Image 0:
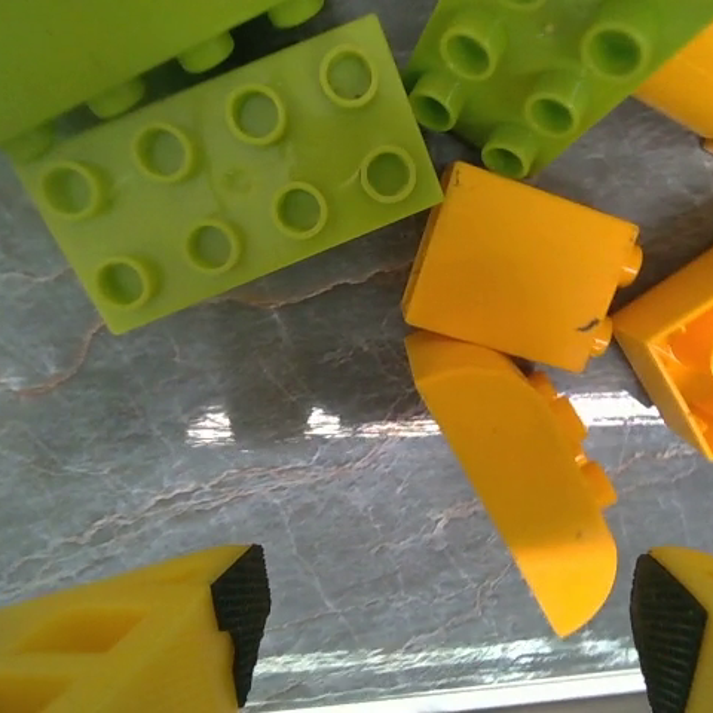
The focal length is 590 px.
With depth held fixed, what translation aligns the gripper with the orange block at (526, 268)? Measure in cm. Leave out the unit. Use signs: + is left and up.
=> [-1, +4]
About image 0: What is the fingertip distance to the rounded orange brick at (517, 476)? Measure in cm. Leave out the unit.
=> 2
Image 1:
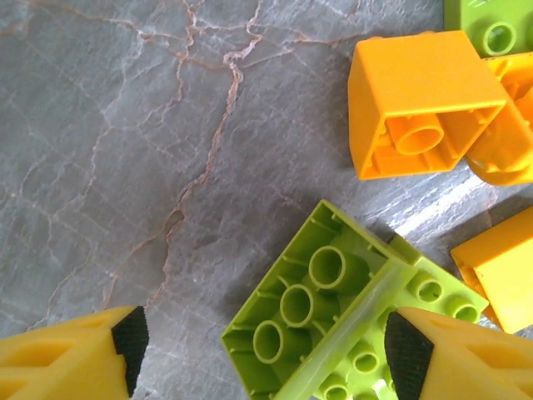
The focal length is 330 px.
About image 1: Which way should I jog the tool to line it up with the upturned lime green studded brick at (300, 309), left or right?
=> right
